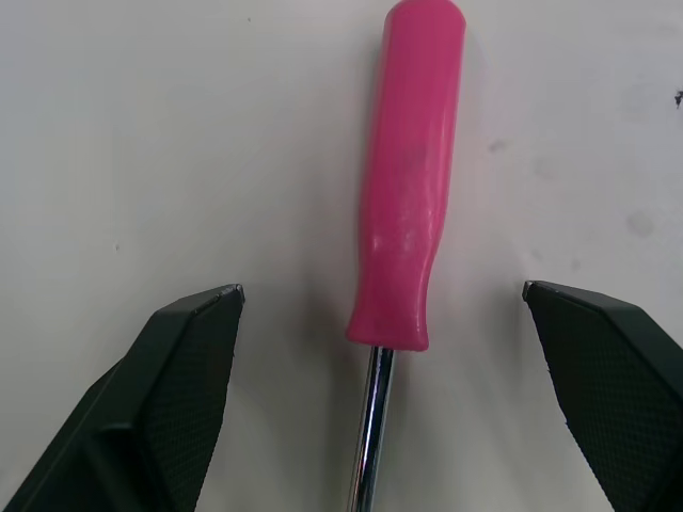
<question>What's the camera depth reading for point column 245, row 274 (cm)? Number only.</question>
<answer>10.5</answer>
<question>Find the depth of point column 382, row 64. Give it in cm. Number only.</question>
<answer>10.3</answer>
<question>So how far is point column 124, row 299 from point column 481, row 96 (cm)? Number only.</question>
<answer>10.6</answer>
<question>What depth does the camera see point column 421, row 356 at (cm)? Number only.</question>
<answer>10.3</answer>
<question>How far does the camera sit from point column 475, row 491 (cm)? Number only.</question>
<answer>9.8</answer>
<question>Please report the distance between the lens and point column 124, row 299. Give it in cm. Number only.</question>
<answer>10.4</answer>
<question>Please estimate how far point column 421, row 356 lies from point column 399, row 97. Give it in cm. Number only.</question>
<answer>6.2</answer>
